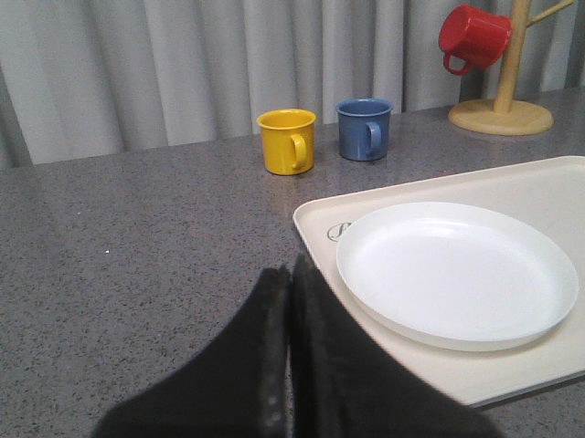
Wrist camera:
the point at 323,128 z-depth ... 0.75 meters
viewer distance to the point at 468,78 ... 0.82 meters
more remote of the point at 80,41 and the point at 322,278 ... the point at 80,41
the point at 247,82 distance from viewpoint ... 0.72 meters
Distance (the point at 247,82, the point at 44,417) ... 0.55 meters
distance camera to the point at 44,417 ... 0.28 meters
